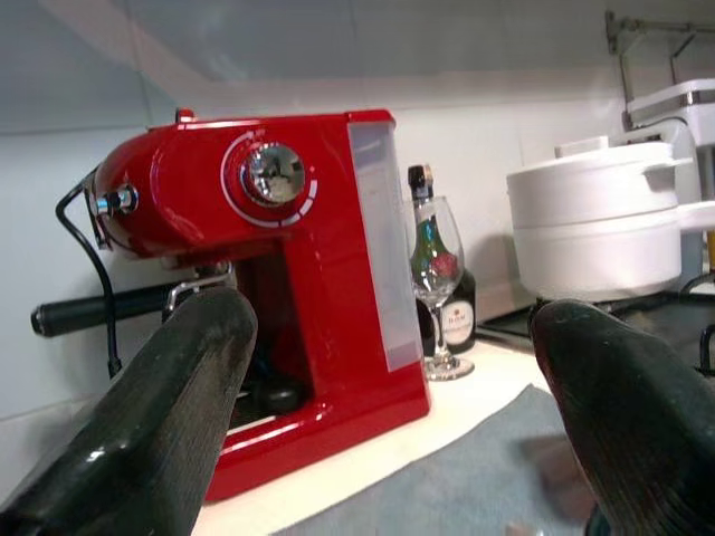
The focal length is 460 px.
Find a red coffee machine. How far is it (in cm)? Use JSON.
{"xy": [282, 207], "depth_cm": 35.7}
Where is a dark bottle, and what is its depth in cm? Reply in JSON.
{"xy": [458, 309], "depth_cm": 57.1}
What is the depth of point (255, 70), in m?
0.584
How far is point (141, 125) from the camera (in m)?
0.522
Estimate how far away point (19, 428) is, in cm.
46.5
